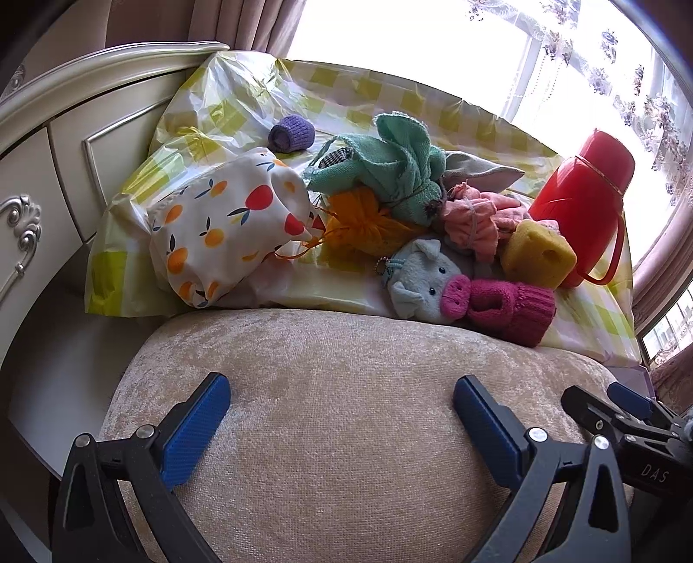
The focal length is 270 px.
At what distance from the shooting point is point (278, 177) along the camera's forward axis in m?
0.17

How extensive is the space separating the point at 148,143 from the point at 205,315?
0.27m

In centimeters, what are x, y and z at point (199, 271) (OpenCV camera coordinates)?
(-8.5, -1.6, 14.4)

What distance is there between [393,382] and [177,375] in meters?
0.11

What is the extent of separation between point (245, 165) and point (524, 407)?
0.23m

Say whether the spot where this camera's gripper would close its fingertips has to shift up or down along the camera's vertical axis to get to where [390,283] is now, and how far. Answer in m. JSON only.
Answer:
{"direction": "up", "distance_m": 0.045}

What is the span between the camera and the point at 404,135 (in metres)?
0.18

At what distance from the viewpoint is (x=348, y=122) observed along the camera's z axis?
48.5 cm

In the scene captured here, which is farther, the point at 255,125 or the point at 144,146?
the point at 255,125

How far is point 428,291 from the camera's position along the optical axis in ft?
0.59

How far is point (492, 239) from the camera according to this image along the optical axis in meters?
0.19

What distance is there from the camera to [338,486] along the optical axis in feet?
0.24

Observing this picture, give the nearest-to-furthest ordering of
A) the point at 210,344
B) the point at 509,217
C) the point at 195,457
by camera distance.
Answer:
the point at 195,457
the point at 210,344
the point at 509,217

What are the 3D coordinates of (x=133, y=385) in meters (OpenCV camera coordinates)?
(-0.115, 0.048, 0.109)

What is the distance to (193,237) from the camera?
5.80 inches

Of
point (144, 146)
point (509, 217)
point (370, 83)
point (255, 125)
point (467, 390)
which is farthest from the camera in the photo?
point (370, 83)

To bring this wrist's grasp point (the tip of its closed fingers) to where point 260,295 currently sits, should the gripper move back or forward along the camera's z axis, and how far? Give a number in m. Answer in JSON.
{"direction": "forward", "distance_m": 0.057}

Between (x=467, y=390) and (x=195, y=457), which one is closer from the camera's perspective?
(x=195, y=457)

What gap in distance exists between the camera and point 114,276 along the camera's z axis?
0.15 m

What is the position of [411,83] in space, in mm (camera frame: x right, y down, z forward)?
(173, -532, 485)

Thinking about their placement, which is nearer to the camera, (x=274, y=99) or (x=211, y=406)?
(x=211, y=406)

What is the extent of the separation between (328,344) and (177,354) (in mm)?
88

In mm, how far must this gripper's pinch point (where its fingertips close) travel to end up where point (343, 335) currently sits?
20

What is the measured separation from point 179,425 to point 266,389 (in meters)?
0.05

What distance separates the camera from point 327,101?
485 mm

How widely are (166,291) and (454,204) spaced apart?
0.25 meters

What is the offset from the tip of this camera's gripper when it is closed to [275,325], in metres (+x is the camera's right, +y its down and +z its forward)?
(-0.039, -0.019, 0.022)
